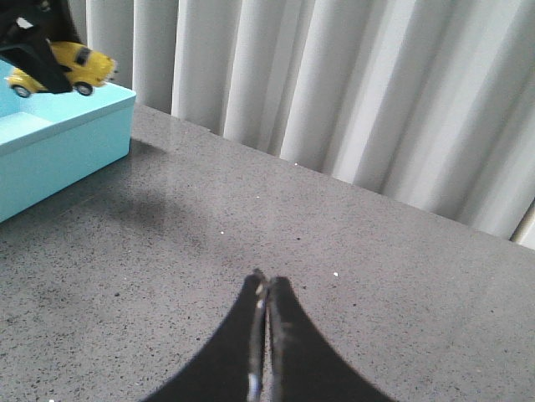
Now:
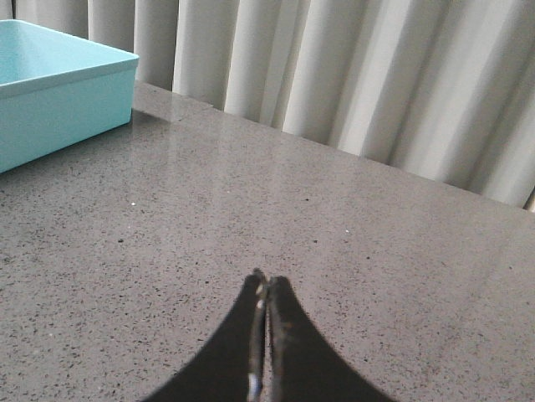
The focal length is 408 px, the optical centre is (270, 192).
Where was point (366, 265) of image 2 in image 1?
[352, 313]
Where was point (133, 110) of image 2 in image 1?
[131, 139]
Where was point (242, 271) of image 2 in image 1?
hidden
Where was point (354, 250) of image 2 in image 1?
[341, 297]
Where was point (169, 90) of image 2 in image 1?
[167, 112]
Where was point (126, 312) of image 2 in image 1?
[121, 375]
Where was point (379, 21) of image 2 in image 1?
[373, 56]
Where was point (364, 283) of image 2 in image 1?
[349, 334]
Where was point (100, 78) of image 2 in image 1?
[98, 120]
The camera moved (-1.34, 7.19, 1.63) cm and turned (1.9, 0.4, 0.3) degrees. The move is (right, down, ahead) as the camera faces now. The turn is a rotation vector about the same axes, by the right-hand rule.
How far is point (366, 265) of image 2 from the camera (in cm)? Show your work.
Same point in image 1: (352, 313)
Lens distortion: small
Corrected for the turn = (352, 313) rotated by (-1.9, -0.4, -0.3) degrees = (351, 327)
Shift in y = 327 - 265 = 62 px
Pixels from centre = 327 - 192 = 135 px
Depth = (focal length × move down - pixels from centre × move ahead) / shift = (408 × 7.19 - 135 × 1.63) / 62 = (2933.52 - 220.05) / 62 = 2713.47 / 62 = 43.8 cm
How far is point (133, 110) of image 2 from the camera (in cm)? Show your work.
Same point in image 1: (131, 139)
Lens distortion: small
Corrected for the turn = (131, 139) rotated by (-1.9, -0.4, -0.3) degrees = (128, 153)
Shift in y = 153 - 110 = 43 px
Pixels from centre = 153 - 192 = -39 px
Depth = (focal length × move down - pixels from centre × move ahead) / shift = (408 × 7.19 - (-39) × 1.63) / 43 = (2933.52 - (-63.57)) / 43 = 2997.09 / 43 = 69.7 cm
